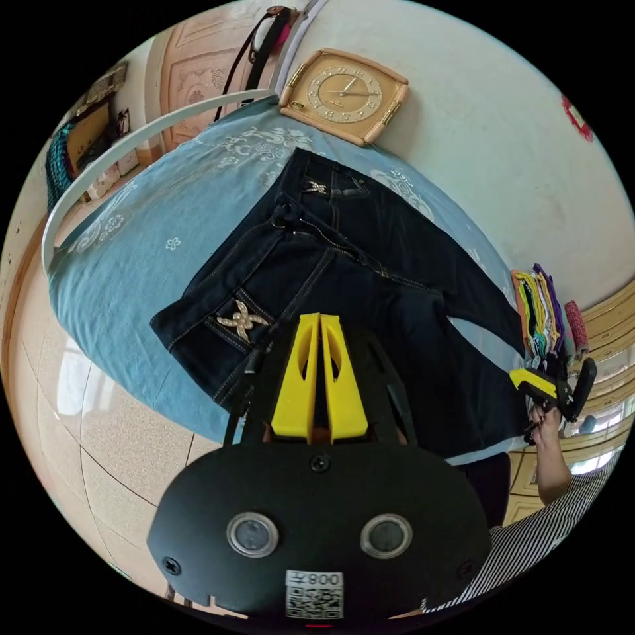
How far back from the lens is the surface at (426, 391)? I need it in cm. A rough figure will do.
34
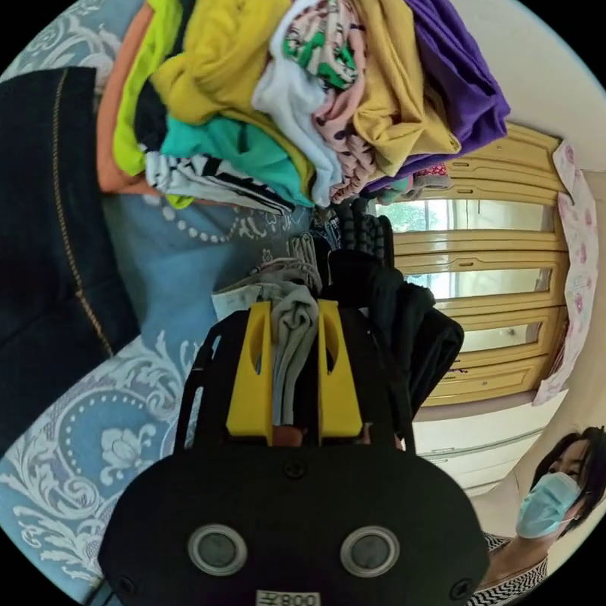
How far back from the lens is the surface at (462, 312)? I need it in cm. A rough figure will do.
137
